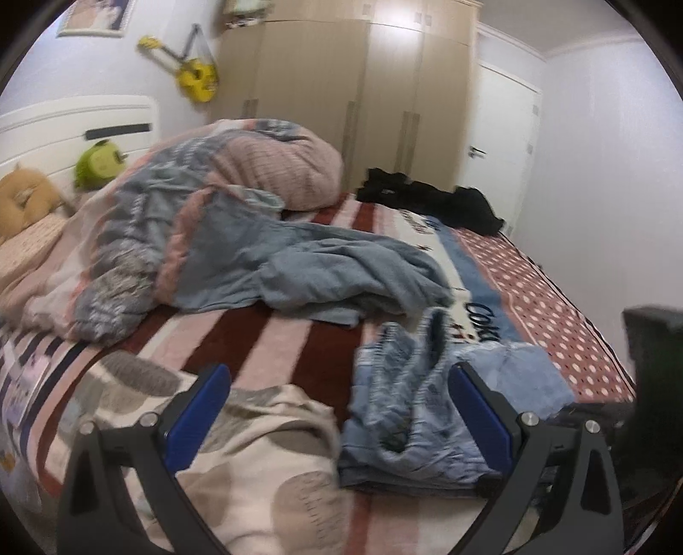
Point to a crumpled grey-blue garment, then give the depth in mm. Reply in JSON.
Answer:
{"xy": [325, 273], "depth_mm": 380}

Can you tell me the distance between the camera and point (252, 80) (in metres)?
1.56

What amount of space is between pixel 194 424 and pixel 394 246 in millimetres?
397

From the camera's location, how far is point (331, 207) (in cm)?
99.1

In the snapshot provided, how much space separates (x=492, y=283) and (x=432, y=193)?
0.63 meters

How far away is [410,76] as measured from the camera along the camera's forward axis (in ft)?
4.80

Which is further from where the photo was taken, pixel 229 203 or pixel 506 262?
pixel 506 262

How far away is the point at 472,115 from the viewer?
198.0 cm

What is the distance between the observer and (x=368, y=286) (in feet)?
1.22

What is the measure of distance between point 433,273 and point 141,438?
415mm

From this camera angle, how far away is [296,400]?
0.712ft

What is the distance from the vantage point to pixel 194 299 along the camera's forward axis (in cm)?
36.6

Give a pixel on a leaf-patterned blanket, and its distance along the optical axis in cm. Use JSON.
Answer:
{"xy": [265, 461], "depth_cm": 14.7}

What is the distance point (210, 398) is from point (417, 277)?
1.094 feet

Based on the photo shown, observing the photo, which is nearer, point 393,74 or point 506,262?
point 506,262

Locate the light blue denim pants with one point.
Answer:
(418, 406)

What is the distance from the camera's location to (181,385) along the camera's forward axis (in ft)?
0.75

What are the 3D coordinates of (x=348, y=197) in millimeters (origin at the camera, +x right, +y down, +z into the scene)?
(40, -427, 1184)

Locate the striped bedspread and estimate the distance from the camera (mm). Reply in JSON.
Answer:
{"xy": [282, 337], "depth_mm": 344}

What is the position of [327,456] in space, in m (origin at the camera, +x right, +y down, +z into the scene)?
(-0.009, 0.126, 0.167)

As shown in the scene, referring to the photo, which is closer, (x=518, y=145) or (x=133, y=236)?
(x=133, y=236)
